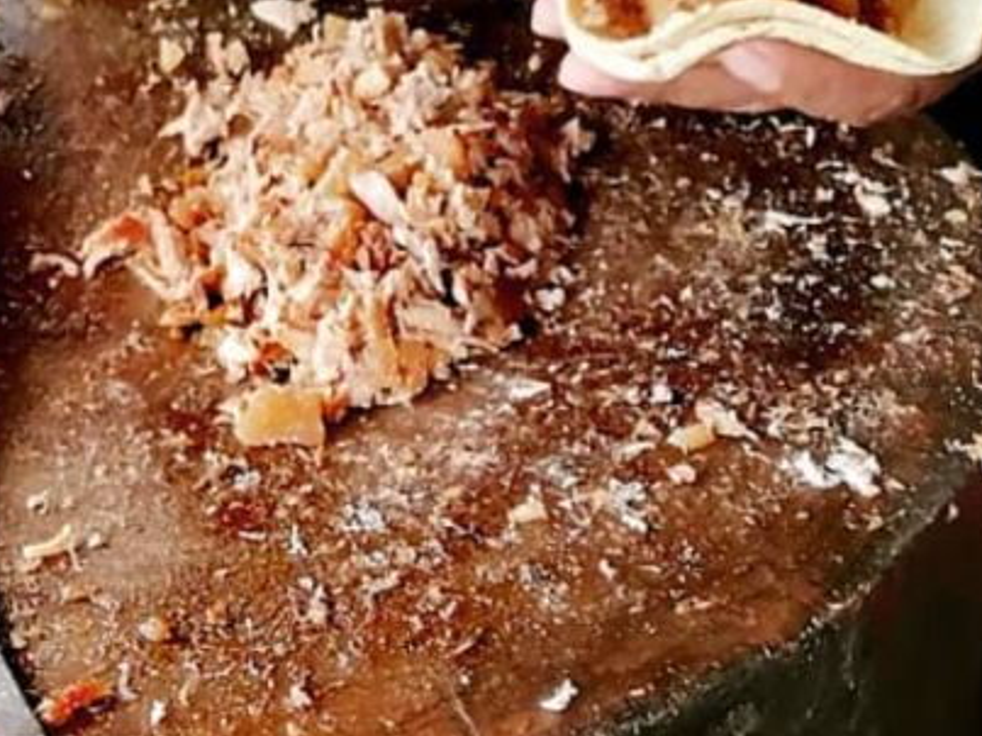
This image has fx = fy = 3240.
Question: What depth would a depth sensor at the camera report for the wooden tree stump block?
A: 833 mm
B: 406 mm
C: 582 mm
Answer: A

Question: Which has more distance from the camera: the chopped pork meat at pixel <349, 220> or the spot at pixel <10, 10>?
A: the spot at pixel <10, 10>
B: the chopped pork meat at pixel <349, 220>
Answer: A

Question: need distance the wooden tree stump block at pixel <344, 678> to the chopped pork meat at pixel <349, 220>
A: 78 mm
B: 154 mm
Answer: B

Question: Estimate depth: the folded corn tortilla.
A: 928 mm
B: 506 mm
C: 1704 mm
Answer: A

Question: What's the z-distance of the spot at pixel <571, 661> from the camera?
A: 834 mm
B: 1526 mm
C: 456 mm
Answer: A

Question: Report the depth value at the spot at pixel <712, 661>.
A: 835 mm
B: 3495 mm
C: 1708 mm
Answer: A

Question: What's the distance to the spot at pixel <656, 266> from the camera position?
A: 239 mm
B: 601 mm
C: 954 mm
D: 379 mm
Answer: C

